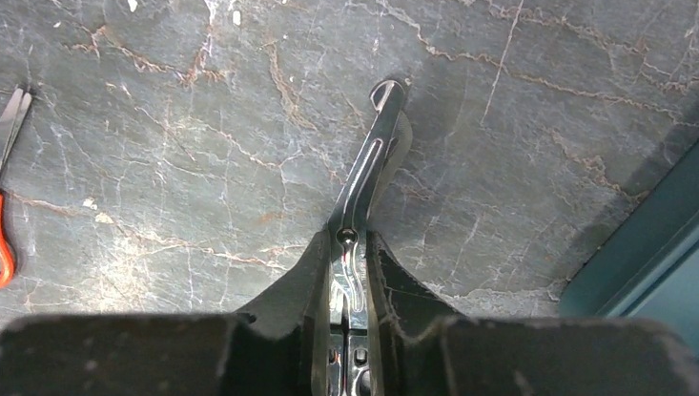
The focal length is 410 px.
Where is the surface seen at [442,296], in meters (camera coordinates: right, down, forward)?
(0.037, 0.039, 0.162)

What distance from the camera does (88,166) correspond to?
0.146m

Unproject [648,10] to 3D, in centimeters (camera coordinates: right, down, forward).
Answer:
(8.5, -5.3, 11.4)

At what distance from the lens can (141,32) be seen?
125 mm

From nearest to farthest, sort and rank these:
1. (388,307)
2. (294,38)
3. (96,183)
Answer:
(388,307)
(294,38)
(96,183)

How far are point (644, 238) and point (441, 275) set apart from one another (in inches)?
2.66

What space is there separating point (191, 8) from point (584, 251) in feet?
0.511

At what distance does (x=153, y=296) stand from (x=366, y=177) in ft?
0.339

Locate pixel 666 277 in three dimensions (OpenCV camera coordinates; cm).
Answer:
(9.2, 2.3, 11.8)

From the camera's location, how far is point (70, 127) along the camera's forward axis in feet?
0.459

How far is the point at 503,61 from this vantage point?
0.123 m

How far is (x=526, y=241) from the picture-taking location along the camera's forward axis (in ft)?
0.490

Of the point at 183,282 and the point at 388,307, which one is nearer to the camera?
the point at 388,307

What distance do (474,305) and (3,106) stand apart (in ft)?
0.601

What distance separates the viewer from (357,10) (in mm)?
119

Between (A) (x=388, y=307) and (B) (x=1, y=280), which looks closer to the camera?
(A) (x=388, y=307)

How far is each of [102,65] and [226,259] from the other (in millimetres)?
79

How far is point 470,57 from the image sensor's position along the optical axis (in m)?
0.123

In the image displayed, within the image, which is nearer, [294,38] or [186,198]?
[294,38]

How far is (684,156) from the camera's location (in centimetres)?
13.2

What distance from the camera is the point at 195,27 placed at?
0.124 meters

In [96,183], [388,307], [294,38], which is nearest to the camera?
[388,307]

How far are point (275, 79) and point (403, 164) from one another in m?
0.050
